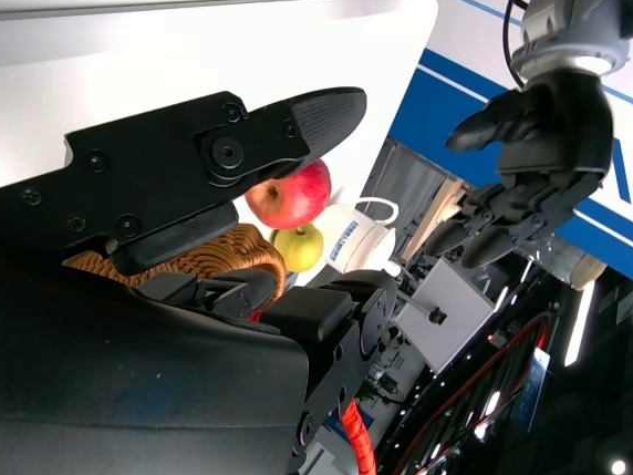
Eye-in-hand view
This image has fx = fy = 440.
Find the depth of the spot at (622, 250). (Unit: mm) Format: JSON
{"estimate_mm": 1051}
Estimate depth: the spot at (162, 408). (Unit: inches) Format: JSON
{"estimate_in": 2.5}
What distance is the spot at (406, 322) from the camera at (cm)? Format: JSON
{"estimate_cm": 173.7}
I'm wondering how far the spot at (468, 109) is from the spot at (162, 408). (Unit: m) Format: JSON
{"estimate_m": 1.182}
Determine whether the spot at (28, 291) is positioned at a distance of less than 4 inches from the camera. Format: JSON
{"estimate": true}
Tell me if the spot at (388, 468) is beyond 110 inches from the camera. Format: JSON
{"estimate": true}
